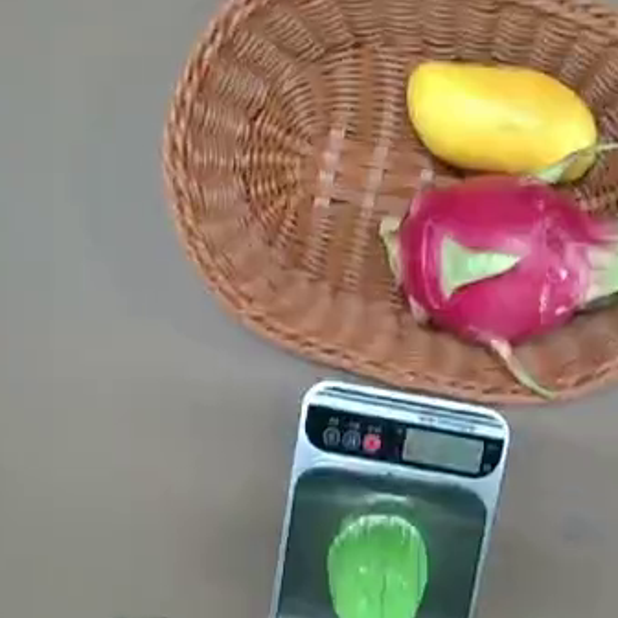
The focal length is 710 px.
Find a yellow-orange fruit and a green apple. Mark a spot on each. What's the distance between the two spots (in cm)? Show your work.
Yellow-orange fruit: at (497, 114), depth ≈ 41.8 cm
Green apple: at (377, 571), depth ≈ 43.8 cm
Gap across the image ≈ 28.2 cm
Depth gap = 43.8 - 41.8 = 2.0 cm
Distance = √(gap across the image² + depth gap²) = √(28.2² + 2.0²) = 28.3 cm
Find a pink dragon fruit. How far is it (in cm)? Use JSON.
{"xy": [508, 260], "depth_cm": 36.9}
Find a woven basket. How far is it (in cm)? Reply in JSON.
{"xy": [219, 208], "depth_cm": 46.9}
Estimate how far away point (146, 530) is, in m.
0.54
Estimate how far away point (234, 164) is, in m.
0.48
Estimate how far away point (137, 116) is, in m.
0.49
